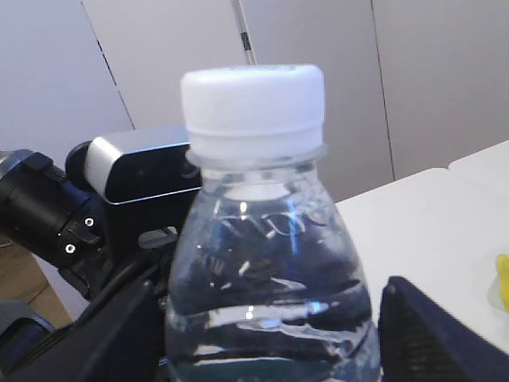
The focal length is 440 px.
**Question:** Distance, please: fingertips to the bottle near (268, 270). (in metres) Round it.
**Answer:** 0.02

